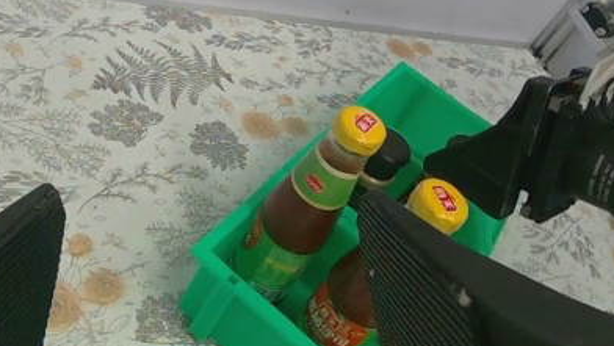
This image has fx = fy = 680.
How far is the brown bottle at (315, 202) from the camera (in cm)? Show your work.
Real span ~ 4.2 cm
Endpoints: (283, 183), (338, 216)
Span in pixels = sqrt((338 - 283)**2 + (216 - 183)**2) = 64 px
Distance = focal length * real span / span in pixels = 680 * 4.2 / 64 = 44.6 cm
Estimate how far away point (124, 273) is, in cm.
51.1
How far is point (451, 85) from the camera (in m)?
0.856
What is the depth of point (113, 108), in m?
0.629
